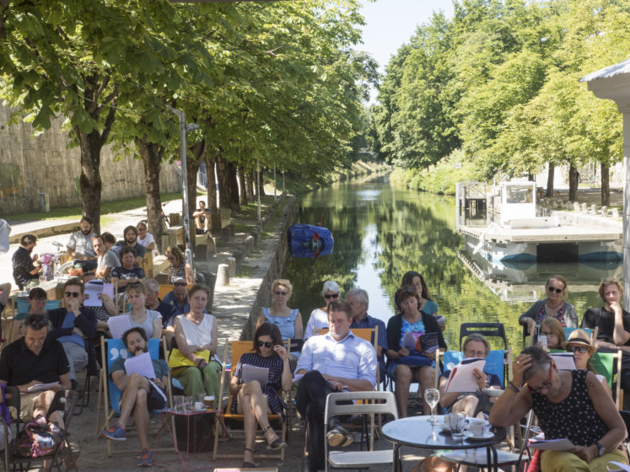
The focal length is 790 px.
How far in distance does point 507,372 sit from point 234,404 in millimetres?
2896

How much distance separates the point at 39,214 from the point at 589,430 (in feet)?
102

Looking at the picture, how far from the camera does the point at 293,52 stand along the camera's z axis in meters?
18.6

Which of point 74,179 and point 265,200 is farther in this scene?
point 265,200

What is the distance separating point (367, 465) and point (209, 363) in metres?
2.61

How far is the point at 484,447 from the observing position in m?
5.19

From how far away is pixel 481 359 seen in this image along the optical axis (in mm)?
6471

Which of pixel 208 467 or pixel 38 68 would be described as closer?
pixel 208 467

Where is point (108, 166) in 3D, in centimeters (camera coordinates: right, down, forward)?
(-1148, -387, 4383)

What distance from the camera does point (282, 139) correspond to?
24894 mm

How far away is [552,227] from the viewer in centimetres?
3435

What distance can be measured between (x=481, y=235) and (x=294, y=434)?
88.4ft

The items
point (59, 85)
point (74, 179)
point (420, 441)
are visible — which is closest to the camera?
point (420, 441)

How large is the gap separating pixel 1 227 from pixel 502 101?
4570cm

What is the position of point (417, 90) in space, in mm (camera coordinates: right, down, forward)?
(9146, -13045, 71150)

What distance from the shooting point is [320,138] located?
26.2 m

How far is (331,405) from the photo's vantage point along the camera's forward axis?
18.8ft

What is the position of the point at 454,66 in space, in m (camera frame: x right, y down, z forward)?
(11.84, -14.46, 67.57)

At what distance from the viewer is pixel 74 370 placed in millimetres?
8080

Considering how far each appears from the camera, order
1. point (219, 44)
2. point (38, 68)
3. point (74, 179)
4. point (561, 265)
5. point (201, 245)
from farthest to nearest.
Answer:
point (74, 179), point (561, 265), point (201, 245), point (219, 44), point (38, 68)

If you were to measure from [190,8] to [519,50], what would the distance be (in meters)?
49.8

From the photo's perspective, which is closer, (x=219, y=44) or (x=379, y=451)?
(x=379, y=451)

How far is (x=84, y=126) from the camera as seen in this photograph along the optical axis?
7.50 m
